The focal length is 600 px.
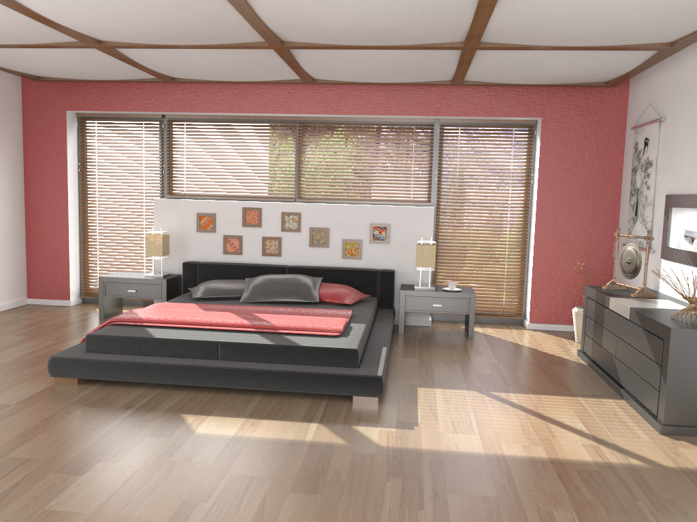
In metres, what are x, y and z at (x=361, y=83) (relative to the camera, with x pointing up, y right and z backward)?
(1.70, 0.13, -5.75)

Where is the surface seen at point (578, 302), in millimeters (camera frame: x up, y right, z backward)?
(-418, 2296, -6033)

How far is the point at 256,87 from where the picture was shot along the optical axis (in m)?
6.15

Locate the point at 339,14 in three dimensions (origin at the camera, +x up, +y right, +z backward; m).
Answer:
(1.43, -0.05, -3.49)

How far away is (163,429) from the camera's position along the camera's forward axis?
3.26 meters

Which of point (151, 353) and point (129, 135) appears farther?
point (129, 135)

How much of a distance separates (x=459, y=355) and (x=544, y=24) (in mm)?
2615

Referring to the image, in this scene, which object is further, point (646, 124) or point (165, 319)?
point (646, 124)

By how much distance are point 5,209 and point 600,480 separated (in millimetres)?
6039

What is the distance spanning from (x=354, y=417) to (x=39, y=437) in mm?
1677

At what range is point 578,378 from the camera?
4.44 m

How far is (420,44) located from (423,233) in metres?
2.15

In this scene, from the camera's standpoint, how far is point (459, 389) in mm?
4090

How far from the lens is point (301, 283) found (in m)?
5.46

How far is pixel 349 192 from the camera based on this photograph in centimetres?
634

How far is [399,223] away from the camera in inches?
238

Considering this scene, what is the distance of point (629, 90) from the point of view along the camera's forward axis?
18.9 ft

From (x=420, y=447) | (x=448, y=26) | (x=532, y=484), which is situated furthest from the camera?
(x=448, y=26)

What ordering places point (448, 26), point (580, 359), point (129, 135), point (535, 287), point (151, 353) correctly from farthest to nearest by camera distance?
1. point (129, 135)
2. point (535, 287)
3. point (580, 359)
4. point (151, 353)
5. point (448, 26)

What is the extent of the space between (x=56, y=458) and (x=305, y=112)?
4.18 metres

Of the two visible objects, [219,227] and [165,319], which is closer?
[165,319]

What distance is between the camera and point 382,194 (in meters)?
6.37

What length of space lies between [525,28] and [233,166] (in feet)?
11.8
